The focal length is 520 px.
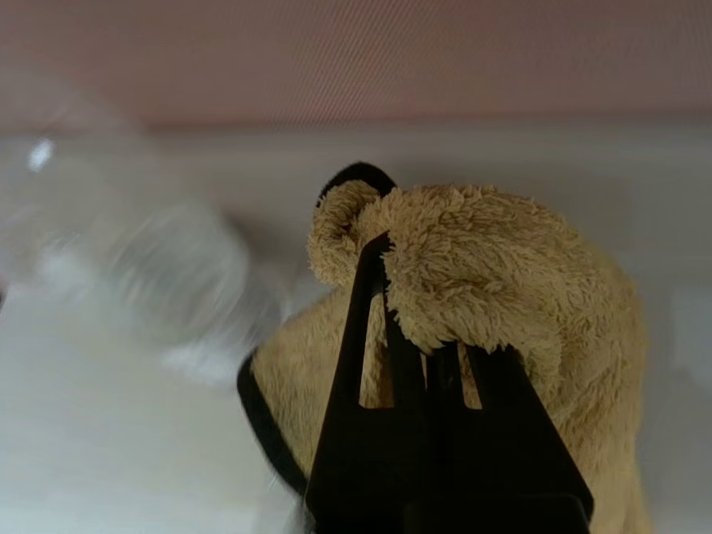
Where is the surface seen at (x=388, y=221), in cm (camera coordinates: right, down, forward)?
(0.9, -1.2, 14.1)

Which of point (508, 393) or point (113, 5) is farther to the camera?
point (113, 5)

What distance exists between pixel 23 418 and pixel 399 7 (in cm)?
34.6

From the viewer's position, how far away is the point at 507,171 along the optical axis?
0.237 m

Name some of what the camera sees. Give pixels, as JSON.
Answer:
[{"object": "towel", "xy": [491, 251]}]

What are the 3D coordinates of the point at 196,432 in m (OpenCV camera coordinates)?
(-0.099, 0.103, 0.323)

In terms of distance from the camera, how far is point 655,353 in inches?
9.85

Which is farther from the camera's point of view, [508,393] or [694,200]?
[694,200]

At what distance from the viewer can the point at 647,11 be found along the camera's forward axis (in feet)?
0.599

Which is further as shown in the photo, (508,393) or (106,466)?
(106,466)

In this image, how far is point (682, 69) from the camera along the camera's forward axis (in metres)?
0.199

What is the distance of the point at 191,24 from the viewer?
203 mm

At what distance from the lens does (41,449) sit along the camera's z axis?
33.5 cm

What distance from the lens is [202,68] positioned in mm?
220

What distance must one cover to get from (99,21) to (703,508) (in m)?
0.315

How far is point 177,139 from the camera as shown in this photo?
255 mm

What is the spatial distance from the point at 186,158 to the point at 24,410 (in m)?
0.225

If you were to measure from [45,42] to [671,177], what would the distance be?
10.79 inches
